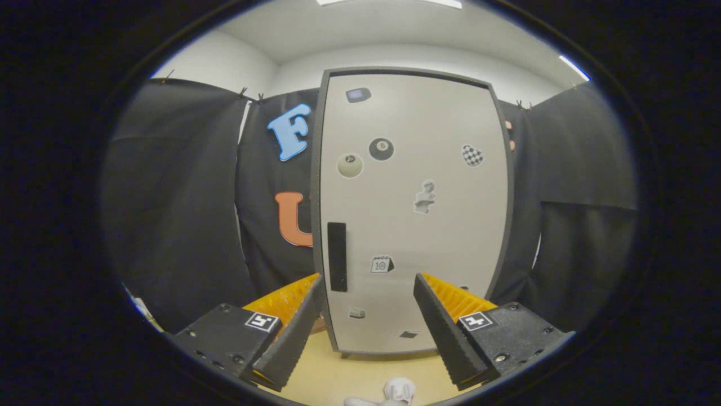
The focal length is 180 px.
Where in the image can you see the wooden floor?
[360,375]

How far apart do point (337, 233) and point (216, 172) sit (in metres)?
0.910

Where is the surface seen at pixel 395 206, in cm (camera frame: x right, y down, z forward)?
(4.9, -0.8, 31.4)

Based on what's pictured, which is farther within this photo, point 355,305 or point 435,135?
point 355,305

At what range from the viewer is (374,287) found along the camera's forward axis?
338 millimetres

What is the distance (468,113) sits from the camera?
0.279 m

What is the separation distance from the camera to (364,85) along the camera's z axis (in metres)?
0.299

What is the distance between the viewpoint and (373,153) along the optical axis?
0.309m

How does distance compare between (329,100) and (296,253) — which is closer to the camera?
(329,100)

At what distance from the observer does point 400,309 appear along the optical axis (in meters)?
0.341

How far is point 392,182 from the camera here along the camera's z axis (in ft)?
1.020

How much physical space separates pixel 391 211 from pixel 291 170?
2.560 feet

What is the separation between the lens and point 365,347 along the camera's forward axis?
14.95 inches

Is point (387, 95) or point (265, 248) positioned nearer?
point (387, 95)

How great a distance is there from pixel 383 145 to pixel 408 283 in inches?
11.79

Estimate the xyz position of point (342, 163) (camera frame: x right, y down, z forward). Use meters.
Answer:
(-0.043, -0.096, 0.318)

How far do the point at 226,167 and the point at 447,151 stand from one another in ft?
3.531

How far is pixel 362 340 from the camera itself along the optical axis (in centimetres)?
37.2
